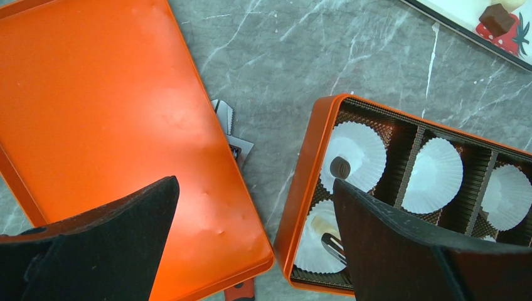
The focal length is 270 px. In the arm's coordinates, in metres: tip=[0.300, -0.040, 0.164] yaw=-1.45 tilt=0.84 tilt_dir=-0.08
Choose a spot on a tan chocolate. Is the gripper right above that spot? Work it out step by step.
Tan chocolate: at (321, 223)
Going straight down, the gripper lands at: (231, 159)
Error right in the image ≈ 0.101 m
Error up in the image ≈ -0.074 m
Image right, in the arm's axes = (cos(yaw), sin(yaw)) = (cos(-1.45), sin(-1.45)) = (0.121, -0.993)
Image up, in the arm's axes = (-sin(yaw), cos(yaw)) = (0.993, 0.121)
Move = error right × image right + error up × image up = 0.101 × (0.121, -0.993) + (-0.074) × (0.993, 0.121) = (-0.061, -0.109) m
New position = tip + move = (0.300, -0.040) + (-0.061, -0.109) = (0.239, -0.149) m
Distance to move = √((-0.061)² + (-0.109)²) = 0.125 m
Lined up (within 0.02 m)? 0.125 ≥ 0.02, so no
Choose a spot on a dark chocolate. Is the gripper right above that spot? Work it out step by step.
Dark chocolate: at (340, 167)
Going straight down, the gripper lands at: (231, 159)
Error right in the image ≈ 0.128 m
Error up in the image ≈ -0.010 m
Image right, in the arm's axes = (cos(yaw), sin(yaw)) = (cos(-1.45), sin(-1.45)) = (0.121, -0.993)
Image up, in the arm's axes = (-sin(yaw), cos(yaw)) = (0.993, 0.121)
Move = error right × image right + error up × image up = 0.128 × (0.121, -0.993) + (-0.010) × (0.993, 0.121) = (0.006, -0.128) m
New position = tip + move = (0.300, -0.040) + (0.006, -0.128) = (0.306, -0.168) m
Distance to move = √(0.006² + (-0.128)²) = 0.128 m
Lined up (within 0.02 m)? 0.128 ≥ 0.02, so no
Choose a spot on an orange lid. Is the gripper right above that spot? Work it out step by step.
Orange lid: at (113, 125)
Going straight down, the gripper lands at: (231, 159)
Error right in the image ≈ -0.116 m
Error up in the image ≈ 0.034 m
Image right, in the arm's axes = (cos(yaw), sin(yaw)) = (cos(-1.45), sin(-1.45)) = (0.121, -0.993)
Image up, in the arm's axes = (-sin(yaw), cos(yaw)) = (0.993, 0.121)
Move = error right × image right + error up × image up = -0.116 × (0.121, -0.993) + 0.034 × (0.993, 0.121) = (0.020, 0.119) m
New position = tip + move = (0.300, -0.040) + (0.020, 0.119) = (0.320, 0.079) m
Distance to move = √(0.020² + 0.119²) = 0.121 m
Lined up (within 0.02 m)? 0.121 ≥ 0.02, so no
